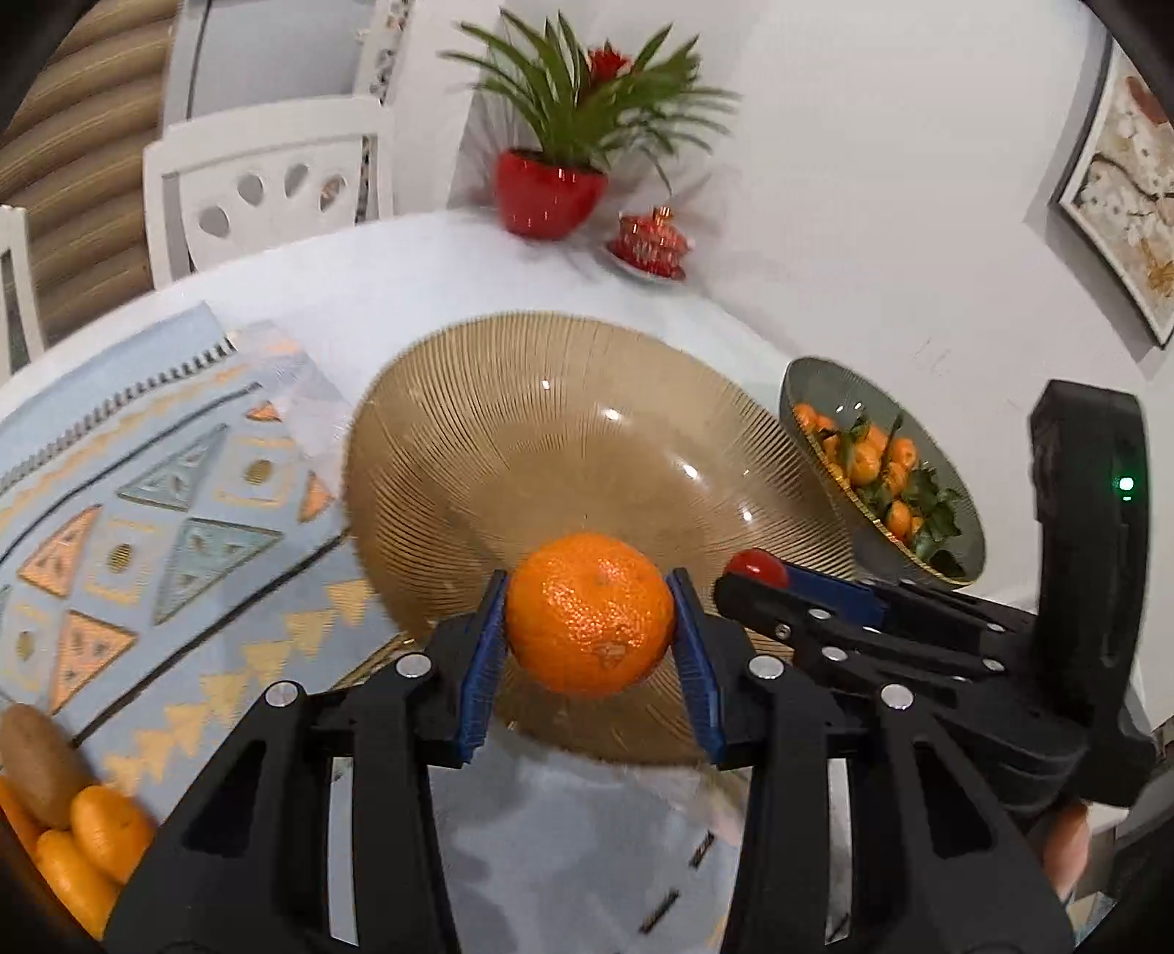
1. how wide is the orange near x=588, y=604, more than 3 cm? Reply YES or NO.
YES.
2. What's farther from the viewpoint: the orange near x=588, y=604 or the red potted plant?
The red potted plant.
